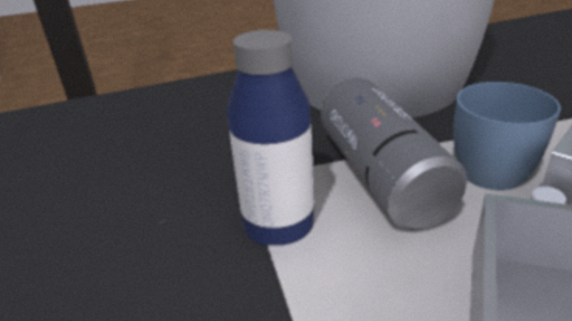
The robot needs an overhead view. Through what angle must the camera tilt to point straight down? 59°
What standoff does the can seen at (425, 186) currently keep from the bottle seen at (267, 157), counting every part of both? 4cm
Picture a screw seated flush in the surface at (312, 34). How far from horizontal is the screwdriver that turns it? 7°
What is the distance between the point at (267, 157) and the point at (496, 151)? 15cm
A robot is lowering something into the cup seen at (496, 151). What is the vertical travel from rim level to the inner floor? 5cm
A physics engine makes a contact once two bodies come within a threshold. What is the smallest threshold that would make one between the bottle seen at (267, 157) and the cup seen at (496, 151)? 11cm
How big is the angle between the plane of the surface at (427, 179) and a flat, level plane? 89°
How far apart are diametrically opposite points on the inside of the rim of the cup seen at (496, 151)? 6cm
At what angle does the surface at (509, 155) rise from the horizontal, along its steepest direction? 84°
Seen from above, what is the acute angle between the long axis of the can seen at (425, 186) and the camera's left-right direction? 75°
